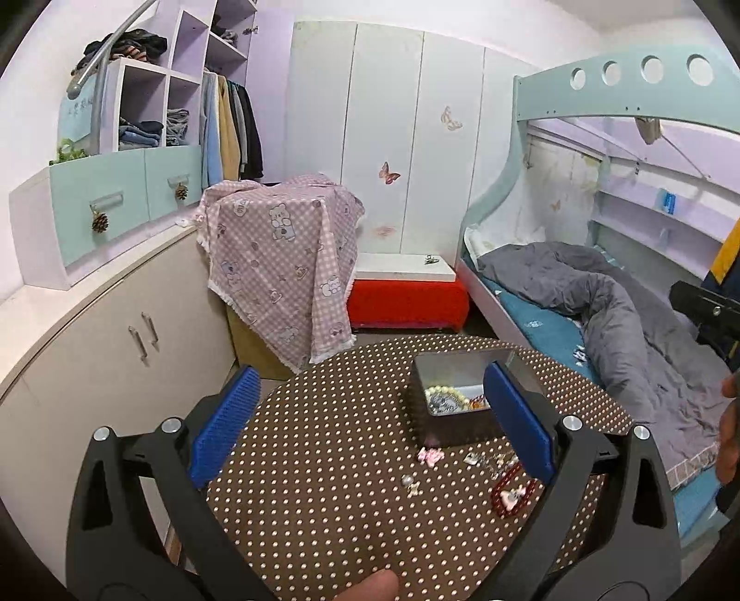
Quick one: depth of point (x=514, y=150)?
1.48 m

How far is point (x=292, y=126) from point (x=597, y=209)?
2.22 m

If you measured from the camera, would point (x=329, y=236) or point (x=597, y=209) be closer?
point (x=329, y=236)

